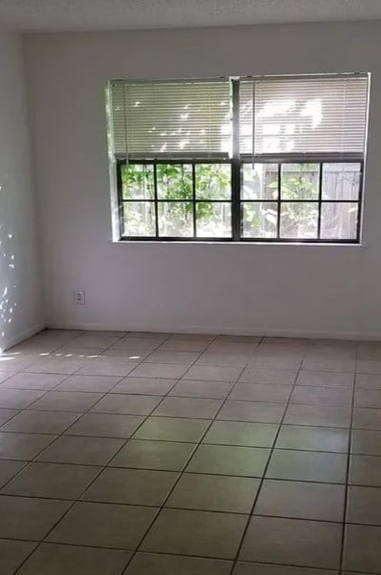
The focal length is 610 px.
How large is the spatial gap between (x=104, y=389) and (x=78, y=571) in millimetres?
1778

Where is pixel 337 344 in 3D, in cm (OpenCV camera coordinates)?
(115, 44, 475)

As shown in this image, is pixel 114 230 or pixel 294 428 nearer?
pixel 294 428

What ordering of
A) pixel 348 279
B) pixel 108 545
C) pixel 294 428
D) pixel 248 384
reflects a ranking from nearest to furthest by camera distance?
pixel 108 545 → pixel 294 428 → pixel 248 384 → pixel 348 279

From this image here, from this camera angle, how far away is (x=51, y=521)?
7.94 feet

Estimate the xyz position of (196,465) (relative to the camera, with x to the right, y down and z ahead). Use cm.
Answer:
(3, 83, 283)

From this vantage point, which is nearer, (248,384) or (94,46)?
(248,384)

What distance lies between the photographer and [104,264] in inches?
204

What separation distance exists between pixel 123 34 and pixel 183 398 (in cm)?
289

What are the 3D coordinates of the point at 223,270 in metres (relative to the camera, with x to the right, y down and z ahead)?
(0.27, -0.14, 4.99)

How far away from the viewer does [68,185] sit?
5.11 metres

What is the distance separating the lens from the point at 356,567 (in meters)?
2.08

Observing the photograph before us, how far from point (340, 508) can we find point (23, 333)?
328 centimetres

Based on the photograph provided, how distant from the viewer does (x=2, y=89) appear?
4662 millimetres

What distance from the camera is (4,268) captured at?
474cm

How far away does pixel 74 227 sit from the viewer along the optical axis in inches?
203

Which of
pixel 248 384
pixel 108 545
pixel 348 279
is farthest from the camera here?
pixel 348 279

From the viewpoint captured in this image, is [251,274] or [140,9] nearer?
[140,9]

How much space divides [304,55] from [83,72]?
174cm

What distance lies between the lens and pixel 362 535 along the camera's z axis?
2262 millimetres

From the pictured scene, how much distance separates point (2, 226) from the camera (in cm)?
471

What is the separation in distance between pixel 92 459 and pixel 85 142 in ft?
9.55

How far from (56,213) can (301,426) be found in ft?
9.62
